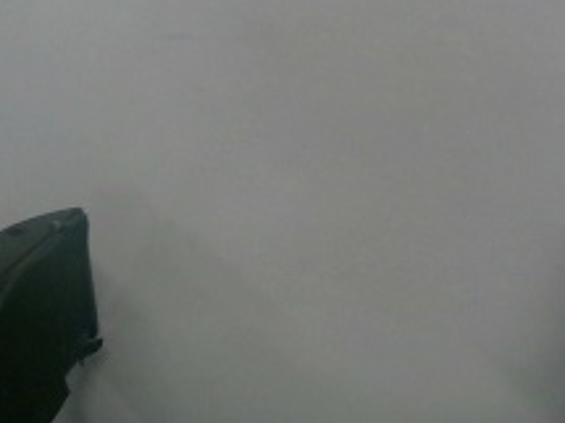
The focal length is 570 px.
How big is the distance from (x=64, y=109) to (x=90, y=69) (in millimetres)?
10

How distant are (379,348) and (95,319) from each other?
0.162ft

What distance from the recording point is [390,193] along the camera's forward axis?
107 millimetres

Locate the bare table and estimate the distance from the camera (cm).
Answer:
(348, 40), 12.0 cm

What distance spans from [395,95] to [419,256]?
0.111ft

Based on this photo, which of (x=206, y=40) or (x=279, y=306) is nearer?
(x=279, y=306)

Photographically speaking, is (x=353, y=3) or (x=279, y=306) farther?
(x=353, y=3)

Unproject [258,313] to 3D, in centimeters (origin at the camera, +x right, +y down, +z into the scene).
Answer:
(-0.4, 1.8, 10.3)

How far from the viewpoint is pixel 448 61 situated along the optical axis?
11.6 centimetres

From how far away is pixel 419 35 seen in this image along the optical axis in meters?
0.12

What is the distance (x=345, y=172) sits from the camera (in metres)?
0.11

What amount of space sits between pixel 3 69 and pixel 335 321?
8.9 centimetres

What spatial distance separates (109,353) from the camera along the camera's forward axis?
0.10 metres

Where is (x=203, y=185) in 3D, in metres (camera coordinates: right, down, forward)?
(-0.015, -0.005, 0.112)

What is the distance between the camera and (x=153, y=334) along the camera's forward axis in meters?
0.10

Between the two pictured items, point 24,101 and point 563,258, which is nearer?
point 563,258

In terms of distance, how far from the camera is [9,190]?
116mm

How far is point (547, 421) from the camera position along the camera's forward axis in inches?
3.74
